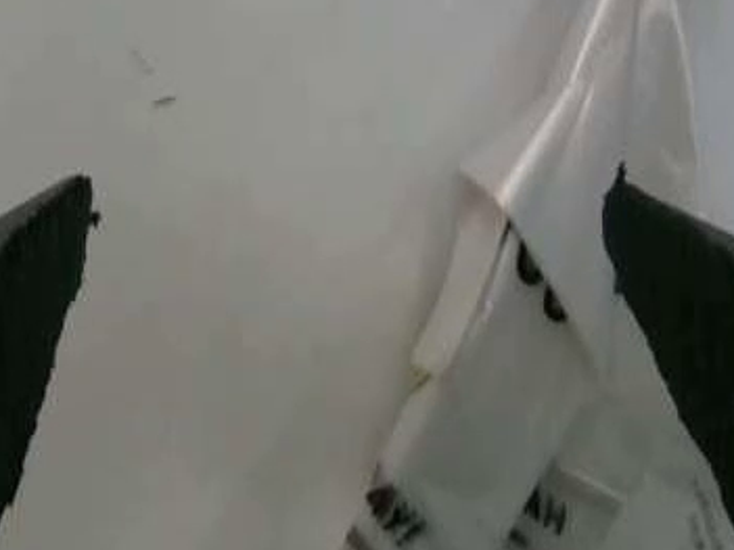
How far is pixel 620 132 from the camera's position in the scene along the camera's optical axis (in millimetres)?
426

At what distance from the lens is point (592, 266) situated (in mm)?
425

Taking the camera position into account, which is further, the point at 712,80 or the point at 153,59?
the point at 712,80

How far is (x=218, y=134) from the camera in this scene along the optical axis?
0.371 m

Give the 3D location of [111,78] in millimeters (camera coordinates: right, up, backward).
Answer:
(-136, 78, -344)

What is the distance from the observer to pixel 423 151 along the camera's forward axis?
0.413 metres

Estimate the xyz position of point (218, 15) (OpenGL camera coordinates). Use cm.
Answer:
(-8.0, 10.5, -35.3)

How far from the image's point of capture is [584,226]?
1.360ft

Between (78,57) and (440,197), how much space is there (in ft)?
0.722

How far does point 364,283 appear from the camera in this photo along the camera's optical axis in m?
0.424

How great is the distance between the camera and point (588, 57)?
1.340 ft

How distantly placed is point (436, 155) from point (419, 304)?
7.2 centimetres

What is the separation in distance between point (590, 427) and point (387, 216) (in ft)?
0.605

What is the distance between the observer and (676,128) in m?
0.455

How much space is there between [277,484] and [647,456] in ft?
0.861

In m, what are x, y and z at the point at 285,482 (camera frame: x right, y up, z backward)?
(-0.054, -0.100, -0.444)

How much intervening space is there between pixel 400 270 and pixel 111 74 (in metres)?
0.194

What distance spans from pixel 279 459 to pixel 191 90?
0.186 m

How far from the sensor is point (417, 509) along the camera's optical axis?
408 millimetres
